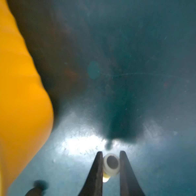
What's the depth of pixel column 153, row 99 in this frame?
10.0 cm
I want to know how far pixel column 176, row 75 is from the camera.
9.4 cm
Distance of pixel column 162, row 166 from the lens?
11.3 cm
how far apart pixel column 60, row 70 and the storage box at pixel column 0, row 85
5.2 cm
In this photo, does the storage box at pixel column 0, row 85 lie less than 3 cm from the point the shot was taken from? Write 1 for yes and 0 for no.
0
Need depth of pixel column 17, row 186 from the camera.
14.6 cm
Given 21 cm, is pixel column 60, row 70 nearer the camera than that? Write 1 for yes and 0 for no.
1
